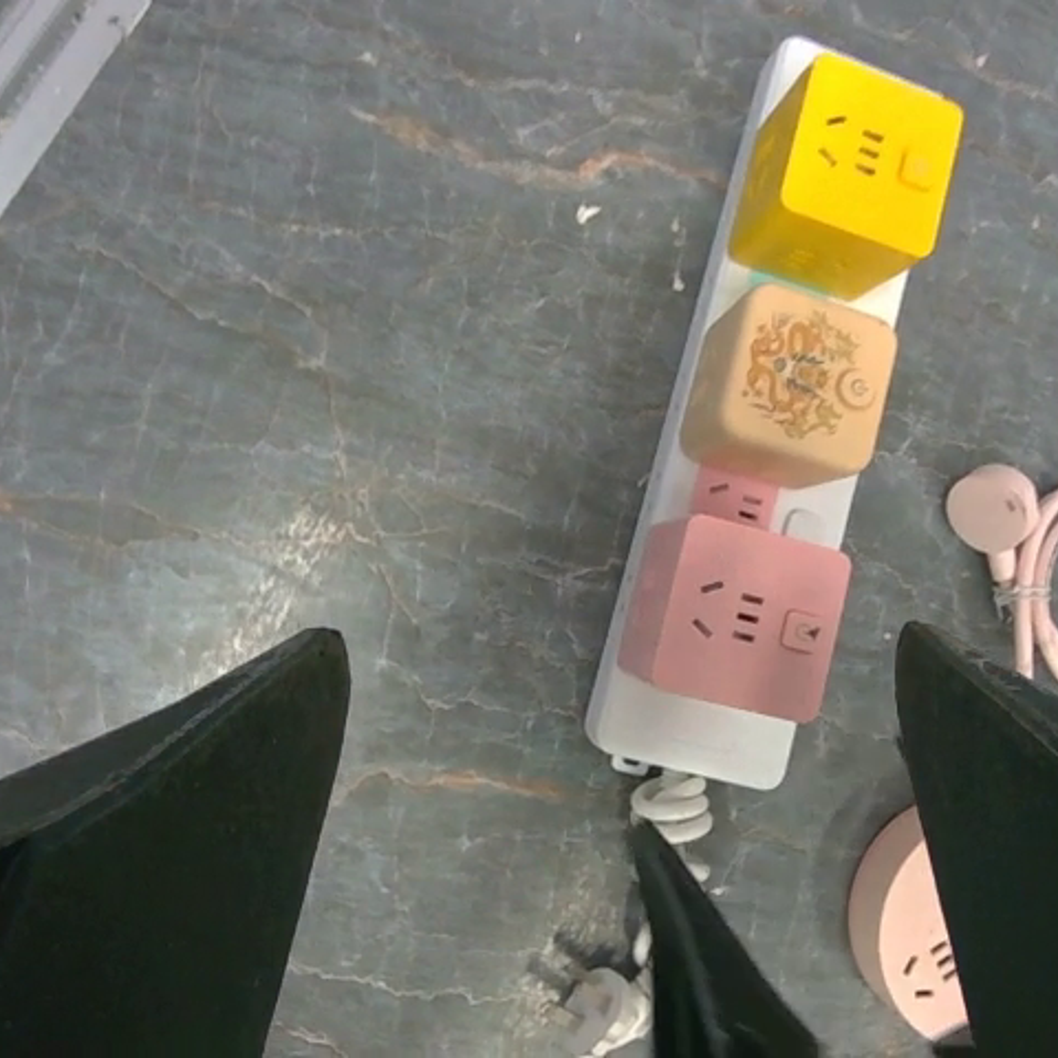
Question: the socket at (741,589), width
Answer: That'd be about 7.2 cm.

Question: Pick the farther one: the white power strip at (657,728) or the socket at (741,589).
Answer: The more distant is the white power strip.

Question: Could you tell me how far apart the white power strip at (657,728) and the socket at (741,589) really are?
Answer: The distance is about 8.2 cm.

